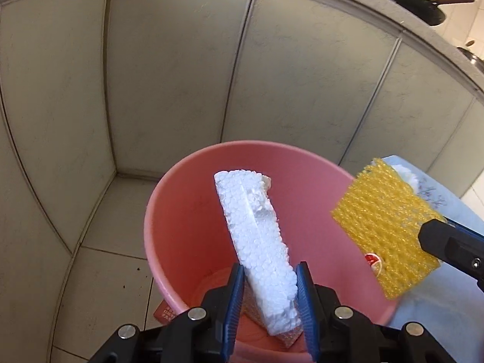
Q: Considering only width, is the white styrofoam block @ (261, 250) too wide to pass between fingers opened to 60 millimeters?
A: No
Q: Keeping the white styrofoam block @ (261, 250) where it is, which way must the pink plastic bucket @ (188, 245) be moved to reach it, right or left?
A: right
Q: Which is it for the white styrofoam block @ (261, 250) to reach the pink plastic bucket @ (188, 245): farther from the camera, or closer to it?
A: farther
